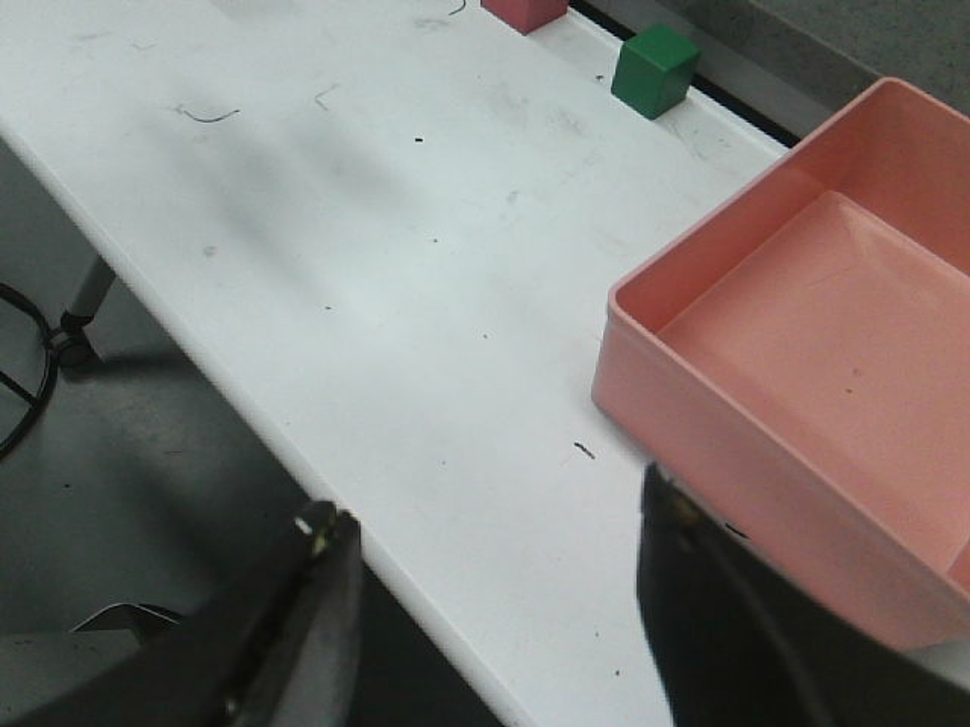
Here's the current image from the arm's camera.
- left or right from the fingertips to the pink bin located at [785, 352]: right
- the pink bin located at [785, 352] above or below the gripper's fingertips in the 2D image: above
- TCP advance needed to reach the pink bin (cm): 38
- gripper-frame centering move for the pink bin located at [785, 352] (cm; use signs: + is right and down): 20, 11
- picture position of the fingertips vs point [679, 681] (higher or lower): higher
